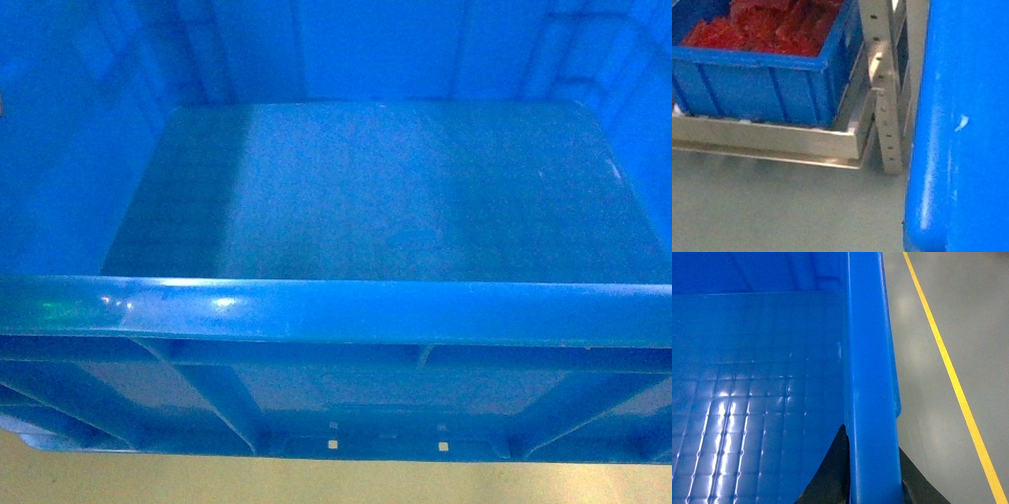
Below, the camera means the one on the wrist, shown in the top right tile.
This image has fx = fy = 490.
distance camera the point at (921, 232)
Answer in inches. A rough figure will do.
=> 3 in.
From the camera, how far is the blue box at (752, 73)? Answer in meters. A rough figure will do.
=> 0.98 m.
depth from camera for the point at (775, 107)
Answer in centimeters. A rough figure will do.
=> 103 cm.
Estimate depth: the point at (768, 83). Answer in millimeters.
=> 980 mm.
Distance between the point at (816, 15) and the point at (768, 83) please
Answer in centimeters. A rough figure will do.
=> 29 cm.
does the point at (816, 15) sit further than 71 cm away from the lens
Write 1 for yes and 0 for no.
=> 1
